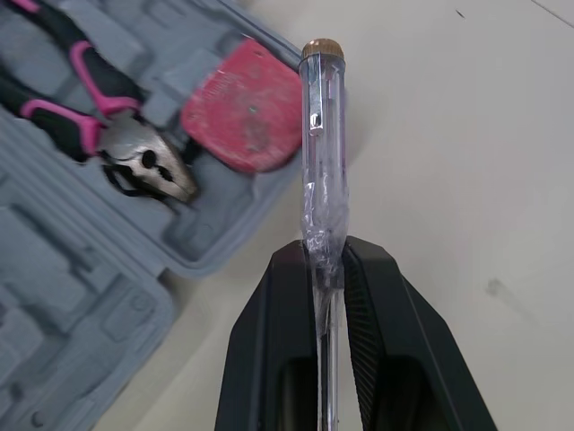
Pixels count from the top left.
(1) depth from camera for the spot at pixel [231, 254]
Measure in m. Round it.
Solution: Approx. 0.17 meters
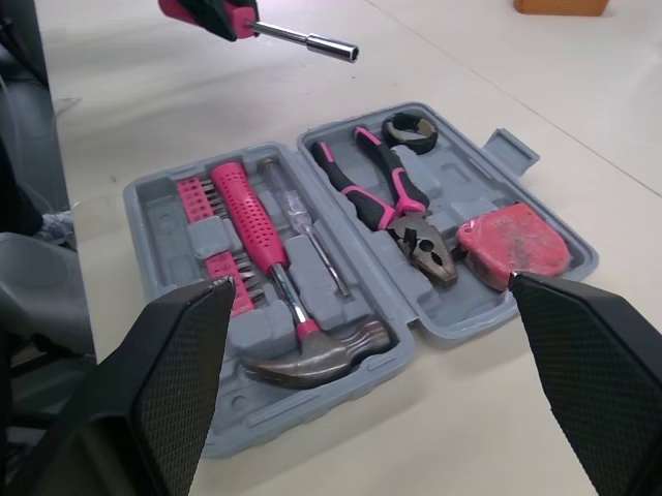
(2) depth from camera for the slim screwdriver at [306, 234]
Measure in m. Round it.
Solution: Approx. 0.26 meters
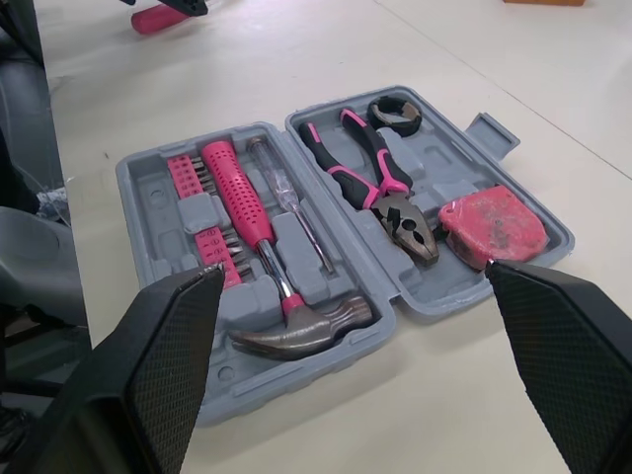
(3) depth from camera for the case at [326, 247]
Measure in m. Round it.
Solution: Approx. 0.24 meters
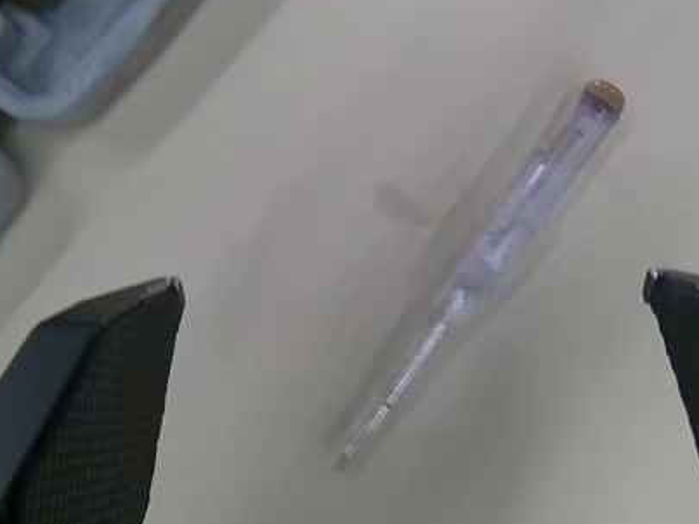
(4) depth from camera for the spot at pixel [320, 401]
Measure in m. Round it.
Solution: Approx. 0.19 meters
